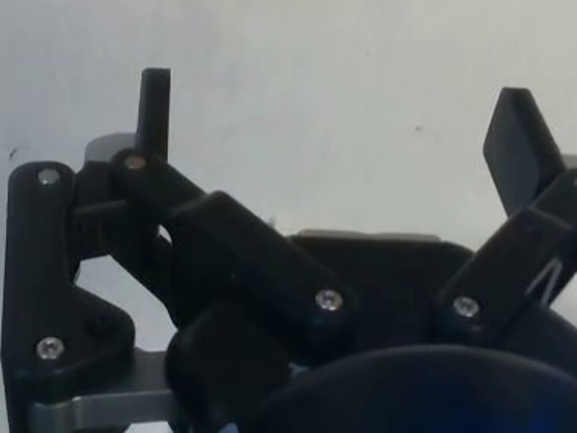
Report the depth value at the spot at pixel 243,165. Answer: 0.539 meters
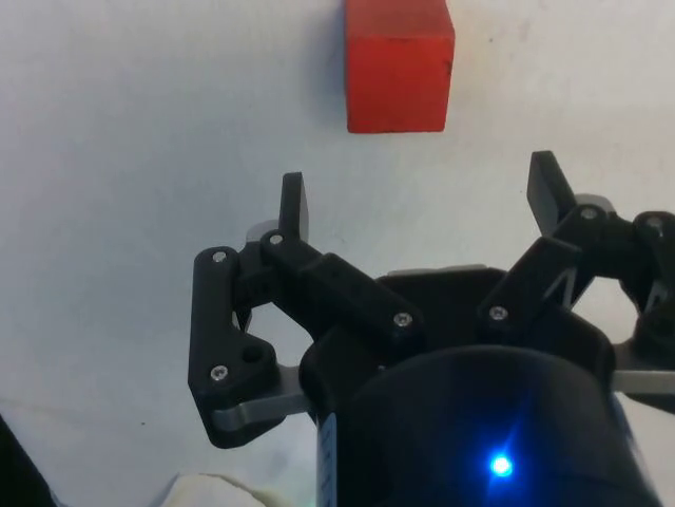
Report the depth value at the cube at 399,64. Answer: 0.295 meters
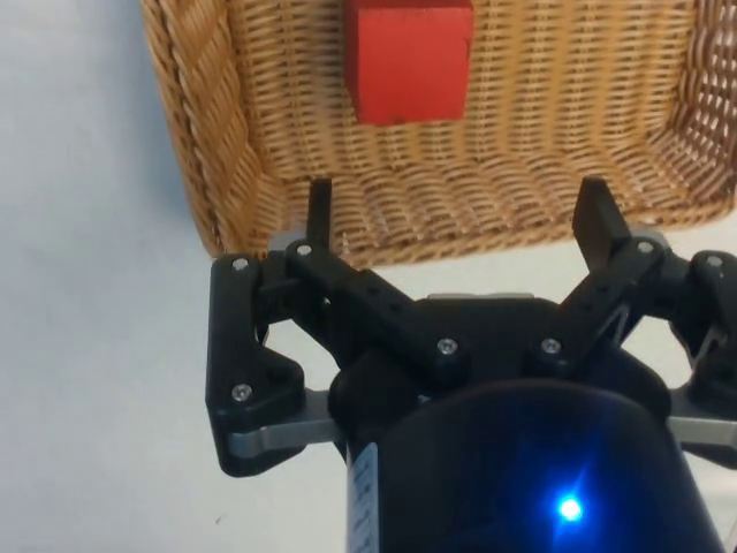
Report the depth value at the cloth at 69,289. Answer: 0.426 meters
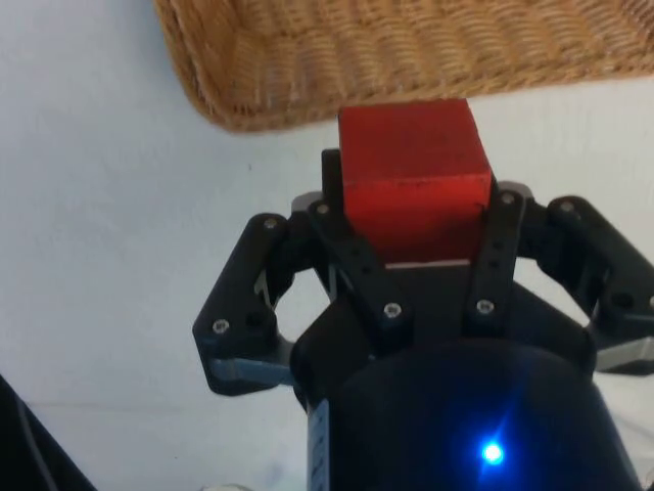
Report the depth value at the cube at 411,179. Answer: 0.171 meters
